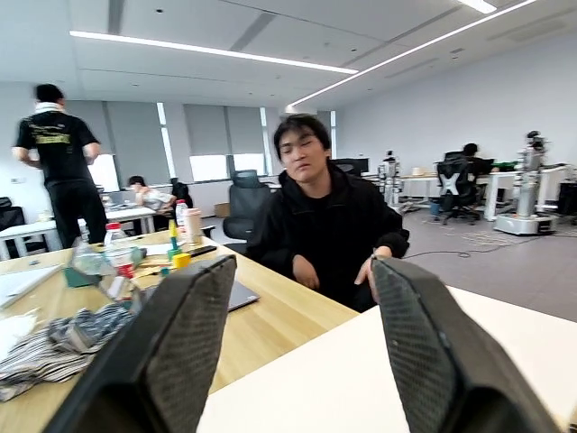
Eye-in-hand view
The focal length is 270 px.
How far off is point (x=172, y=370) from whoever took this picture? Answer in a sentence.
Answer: Point (x=172, y=370) sits 6cm from the camera.
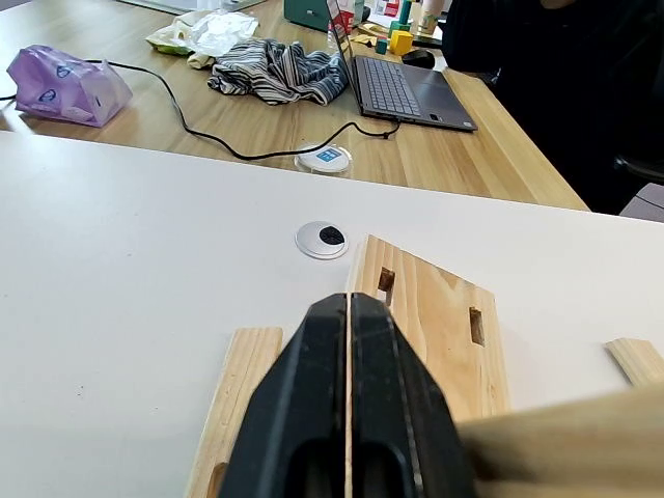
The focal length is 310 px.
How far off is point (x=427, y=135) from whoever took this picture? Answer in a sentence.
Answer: Point (x=427, y=135) sits 61cm from the camera.
